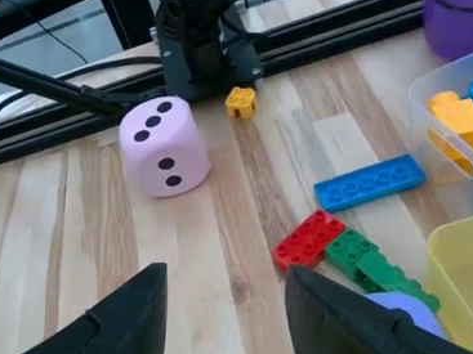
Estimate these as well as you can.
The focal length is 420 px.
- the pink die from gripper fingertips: 12.6 in
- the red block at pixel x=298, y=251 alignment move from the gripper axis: 3.3 in to the right / 4.3 in down
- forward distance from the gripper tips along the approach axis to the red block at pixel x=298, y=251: 9.3 in
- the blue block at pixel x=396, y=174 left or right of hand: right
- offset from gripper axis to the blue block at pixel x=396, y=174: 7.2 in to the right / 2.0 in down
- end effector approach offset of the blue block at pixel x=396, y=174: 11.2 in
